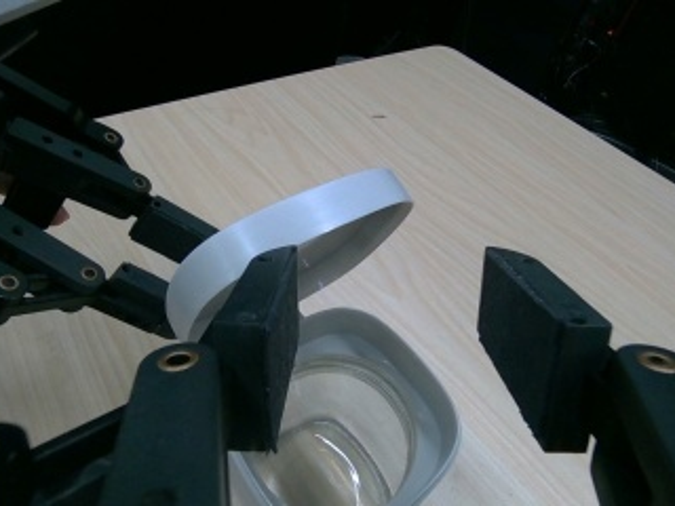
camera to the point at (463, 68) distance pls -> It's roughly 0.587 meters from the lens.
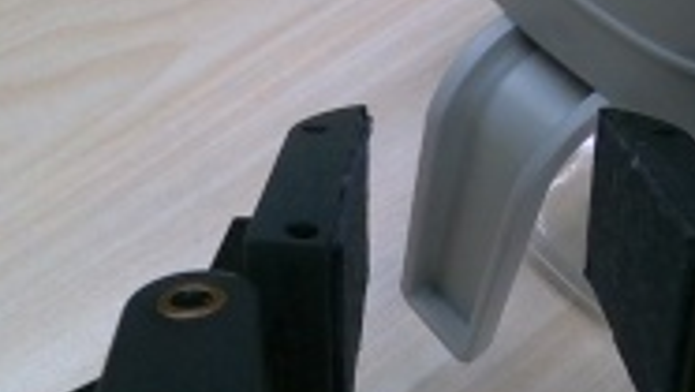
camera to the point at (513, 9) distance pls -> It's roughly 0.118 meters from the lens.
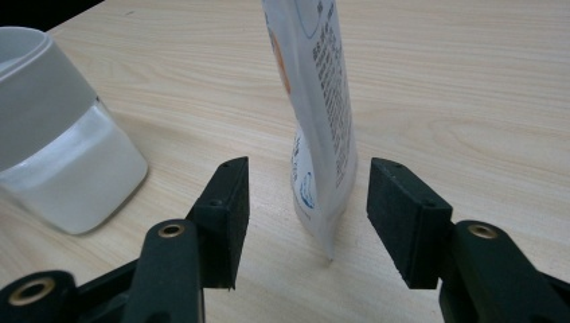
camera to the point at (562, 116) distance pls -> It's roughly 0.197 meters from the lens.
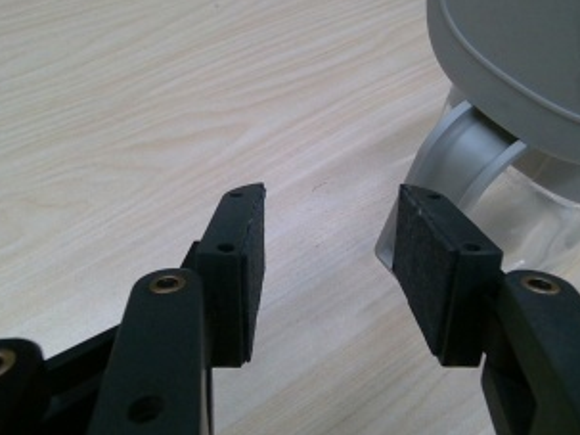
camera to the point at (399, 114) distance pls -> It's roughly 0.252 meters from the lens.
